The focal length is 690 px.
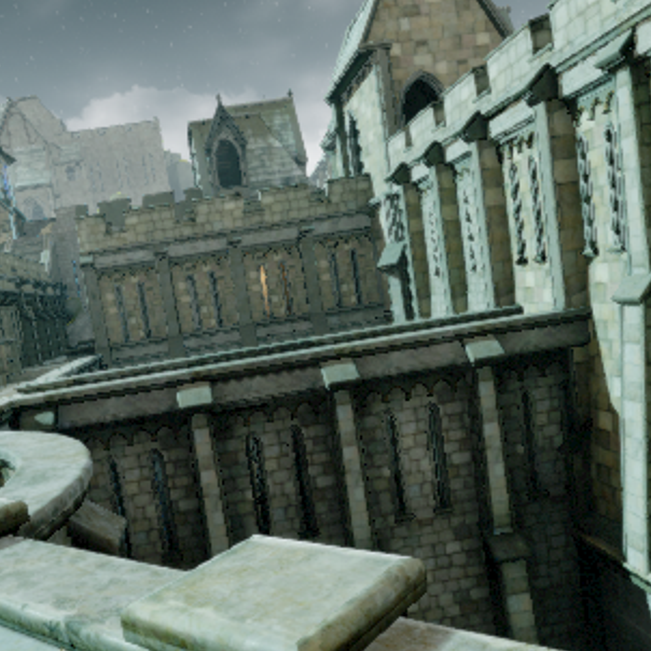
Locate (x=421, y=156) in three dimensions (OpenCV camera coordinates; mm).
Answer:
(2851, -5242, 22907)

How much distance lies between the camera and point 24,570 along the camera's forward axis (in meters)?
3.95

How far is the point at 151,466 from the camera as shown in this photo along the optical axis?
590 inches

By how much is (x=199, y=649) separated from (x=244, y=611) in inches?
8.9

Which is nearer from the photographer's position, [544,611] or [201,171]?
[544,611]

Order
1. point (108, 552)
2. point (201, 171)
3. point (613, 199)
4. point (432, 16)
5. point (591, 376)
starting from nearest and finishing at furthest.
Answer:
point (108, 552)
point (613, 199)
point (591, 376)
point (432, 16)
point (201, 171)

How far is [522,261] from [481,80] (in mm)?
5291

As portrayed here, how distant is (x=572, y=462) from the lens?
16.7 metres

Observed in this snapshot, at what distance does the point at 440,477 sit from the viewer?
54.0 feet

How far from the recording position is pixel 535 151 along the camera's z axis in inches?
716

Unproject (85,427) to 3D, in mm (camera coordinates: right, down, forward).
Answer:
(-5334, 2277, 14510)

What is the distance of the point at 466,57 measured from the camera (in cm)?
2949

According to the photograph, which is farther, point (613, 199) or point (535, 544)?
point (535, 544)

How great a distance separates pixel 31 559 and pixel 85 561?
0.44 m

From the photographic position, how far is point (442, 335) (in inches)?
624

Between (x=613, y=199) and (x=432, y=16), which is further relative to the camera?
(x=432, y=16)

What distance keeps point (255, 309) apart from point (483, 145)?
45.4ft

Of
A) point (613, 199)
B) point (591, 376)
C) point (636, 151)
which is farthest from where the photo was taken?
point (591, 376)

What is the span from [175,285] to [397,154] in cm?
1077

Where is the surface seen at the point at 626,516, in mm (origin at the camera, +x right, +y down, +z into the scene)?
(6028, 3967, 14774)

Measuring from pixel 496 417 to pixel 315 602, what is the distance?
1397cm

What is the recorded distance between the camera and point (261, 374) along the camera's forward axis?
1522cm

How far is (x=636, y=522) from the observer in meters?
14.4
